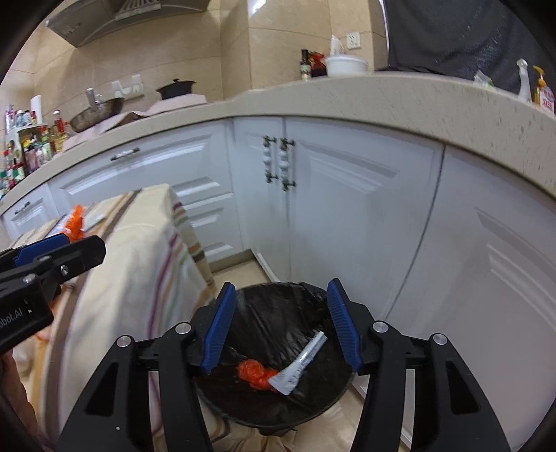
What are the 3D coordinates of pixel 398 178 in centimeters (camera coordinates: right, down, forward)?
(14.5, -6.8, 22.8)

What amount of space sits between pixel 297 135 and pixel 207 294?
35.8cm

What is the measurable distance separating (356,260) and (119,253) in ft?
1.189

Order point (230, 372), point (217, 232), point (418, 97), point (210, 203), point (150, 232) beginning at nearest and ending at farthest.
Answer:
point (418, 97), point (150, 232), point (230, 372), point (210, 203), point (217, 232)

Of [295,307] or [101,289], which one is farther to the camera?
[295,307]

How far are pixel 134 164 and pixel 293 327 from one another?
0.734 m

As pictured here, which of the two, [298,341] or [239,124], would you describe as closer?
[298,341]

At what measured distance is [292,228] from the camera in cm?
54.4

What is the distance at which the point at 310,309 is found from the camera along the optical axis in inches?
14.86

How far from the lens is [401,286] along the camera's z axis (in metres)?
0.269

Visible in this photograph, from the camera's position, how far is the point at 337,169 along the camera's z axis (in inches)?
12.84

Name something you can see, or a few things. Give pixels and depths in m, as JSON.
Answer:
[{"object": "crumpled red plastic bag", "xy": [255, 375], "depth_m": 0.317}, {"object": "white wrapper", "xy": [298, 364], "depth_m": 0.315}, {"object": "black-lined trash bin", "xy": [278, 410], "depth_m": 0.245}]

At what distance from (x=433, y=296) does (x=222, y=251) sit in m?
0.907

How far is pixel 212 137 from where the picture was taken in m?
0.709

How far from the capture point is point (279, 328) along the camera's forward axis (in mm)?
386

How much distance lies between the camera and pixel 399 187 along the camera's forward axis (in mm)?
232

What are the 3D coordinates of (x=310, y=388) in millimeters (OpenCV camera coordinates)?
(48, 246, 274)

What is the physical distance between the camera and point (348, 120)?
26.1 centimetres
